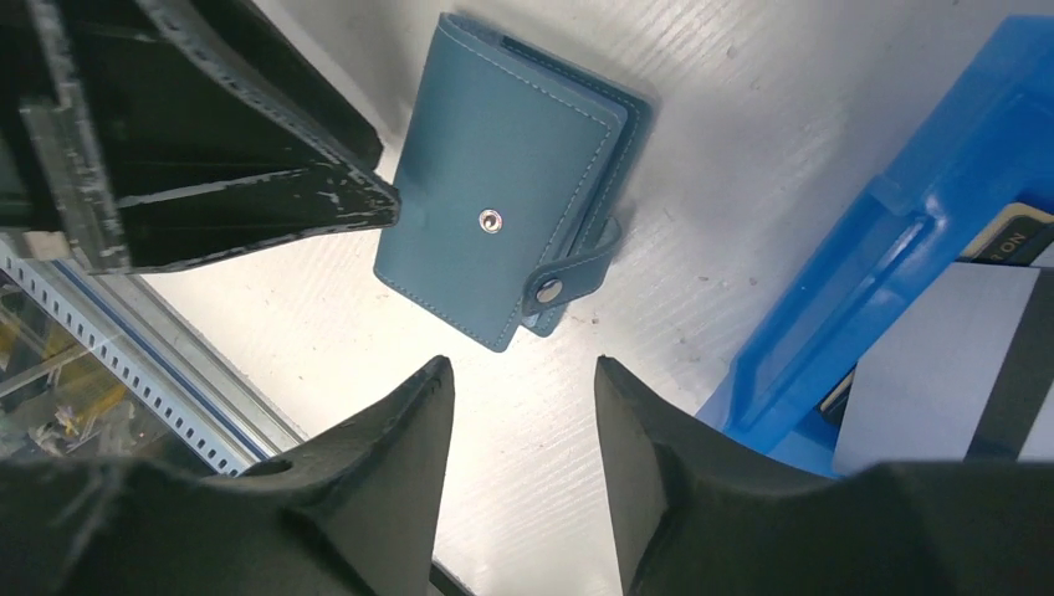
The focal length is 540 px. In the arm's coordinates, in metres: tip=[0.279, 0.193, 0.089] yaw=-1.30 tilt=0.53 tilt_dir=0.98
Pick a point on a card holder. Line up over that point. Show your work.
Card holder: at (525, 137)
Where the gripper would land: (566, 304)
Gap right in the picture ≈ -0.020 m
Gap up in the picture ≈ 0.051 m
Picture right, in the arm's axes = (cos(yaw), sin(yaw)) = (cos(-1.30), sin(-1.30)) = (0.267, -0.964)
Picture up, in the arm's axes = (-sin(yaw), cos(yaw)) = (0.964, 0.267)
Move = gap right × picture right + gap up × picture up = -0.020 × (0.267, -0.964) + 0.051 × (0.964, 0.267) = (0.044, 0.033) m
Target = tip + move = (0.279, 0.193) + (0.044, 0.033) = (0.323, 0.226) m
Length of the move = √(0.044² + 0.033²) = 0.055 m
Lined up already (within 0.02 m)? 0.055 ≥ 0.02, so no
